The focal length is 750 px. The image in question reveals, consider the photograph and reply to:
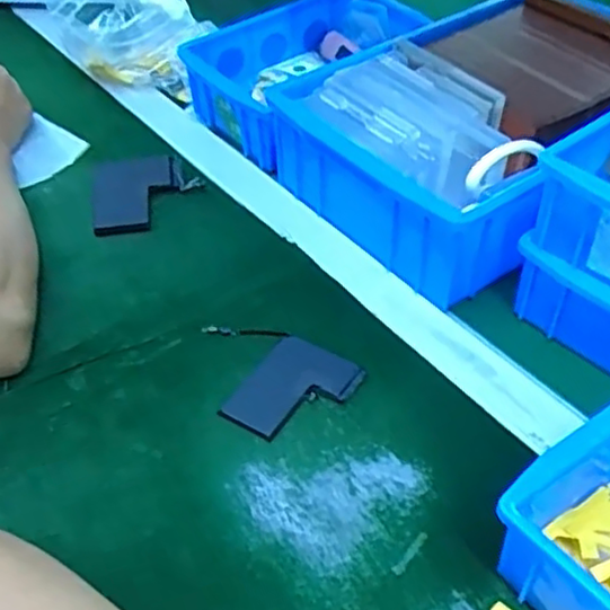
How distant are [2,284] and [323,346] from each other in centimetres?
20.1

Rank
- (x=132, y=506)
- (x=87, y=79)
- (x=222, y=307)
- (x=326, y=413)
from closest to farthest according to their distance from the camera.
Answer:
(x=132, y=506) < (x=326, y=413) < (x=222, y=307) < (x=87, y=79)

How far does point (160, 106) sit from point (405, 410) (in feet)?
1.390

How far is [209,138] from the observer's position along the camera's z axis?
0.682 meters

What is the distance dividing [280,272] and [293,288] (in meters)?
0.018

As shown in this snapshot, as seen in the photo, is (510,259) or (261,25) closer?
(510,259)

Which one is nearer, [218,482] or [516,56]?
[218,482]

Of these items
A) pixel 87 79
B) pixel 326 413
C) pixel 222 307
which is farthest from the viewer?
pixel 87 79

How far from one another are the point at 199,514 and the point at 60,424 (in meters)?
0.108

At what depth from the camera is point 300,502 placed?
1.324ft

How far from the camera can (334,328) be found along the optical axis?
0.495m

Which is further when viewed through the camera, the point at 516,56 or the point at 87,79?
the point at 87,79

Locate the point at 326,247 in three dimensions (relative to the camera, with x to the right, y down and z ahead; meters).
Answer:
(0.015, -0.042, 0.561)

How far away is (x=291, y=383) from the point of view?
0.458 meters

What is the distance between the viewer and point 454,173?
0.543 metres

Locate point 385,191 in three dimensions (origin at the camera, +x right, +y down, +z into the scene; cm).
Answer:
(5.1, -7.2, 48.8)

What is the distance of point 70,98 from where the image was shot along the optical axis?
76.7cm

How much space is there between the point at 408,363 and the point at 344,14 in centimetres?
39.7

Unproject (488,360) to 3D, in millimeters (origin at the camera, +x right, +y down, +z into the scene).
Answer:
(115, 35, 476)

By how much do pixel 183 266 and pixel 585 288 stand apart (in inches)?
10.57

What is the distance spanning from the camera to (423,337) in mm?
489

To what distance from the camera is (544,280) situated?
1.544 ft

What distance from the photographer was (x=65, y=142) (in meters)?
0.671
